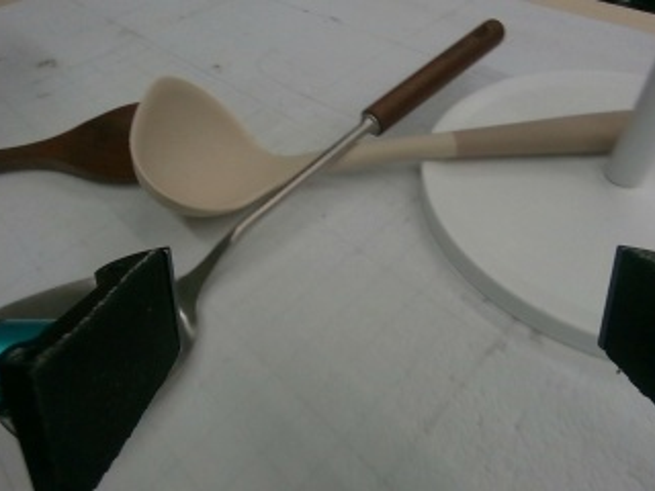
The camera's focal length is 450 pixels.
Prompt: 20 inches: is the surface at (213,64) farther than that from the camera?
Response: no

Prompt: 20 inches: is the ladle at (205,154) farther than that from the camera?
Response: no

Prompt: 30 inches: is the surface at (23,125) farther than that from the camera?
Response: no

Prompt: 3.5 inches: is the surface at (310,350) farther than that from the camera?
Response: yes

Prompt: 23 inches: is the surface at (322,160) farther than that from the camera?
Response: no

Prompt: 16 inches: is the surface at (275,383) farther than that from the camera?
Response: no

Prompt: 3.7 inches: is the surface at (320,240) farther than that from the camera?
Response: yes

